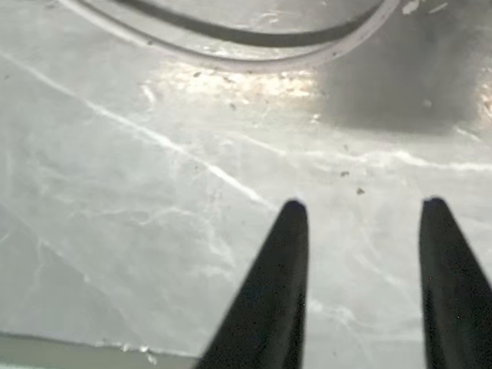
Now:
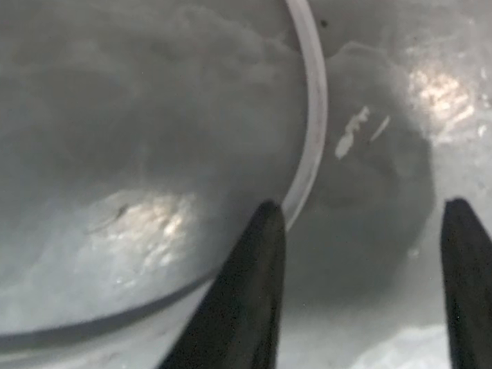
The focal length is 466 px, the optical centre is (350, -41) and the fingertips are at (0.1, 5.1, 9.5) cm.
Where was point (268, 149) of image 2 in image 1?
out of view
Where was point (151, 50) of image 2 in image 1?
out of view
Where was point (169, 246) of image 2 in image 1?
[278, 15]
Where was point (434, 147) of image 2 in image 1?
[468, 38]
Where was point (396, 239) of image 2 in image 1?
[420, 87]
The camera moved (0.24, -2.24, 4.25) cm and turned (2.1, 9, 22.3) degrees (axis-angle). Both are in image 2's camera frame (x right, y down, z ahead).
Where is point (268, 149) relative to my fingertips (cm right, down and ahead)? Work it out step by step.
In image 1: out of view, so can't triangulate
Depth ~ 9.9 cm
Right of the camera ~ -1.8 cm
Down from the camera ~ 3.8 cm
Offset = (right, down, depth) - fingertips = (-1.8, 3.8, 9.9) - (0.1, 5.1, 9.5) = (-1.9, -1.3, 0.4) cm
Between the fingers? maybe
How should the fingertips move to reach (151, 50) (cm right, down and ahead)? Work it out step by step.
In image 1: out of view, so can't triangulate
Depth ~ 9.4 cm
Right of the camera ~ -4.1 cm
Down from the camera ~ 1.7 cm
Offset = (right, down, depth) - fingertips = (-4.1, 1.7, 9.4) - (0.1, 5.1, 9.5) = (-4.2, -3.4, -0.1) cm
Between the fingers? no
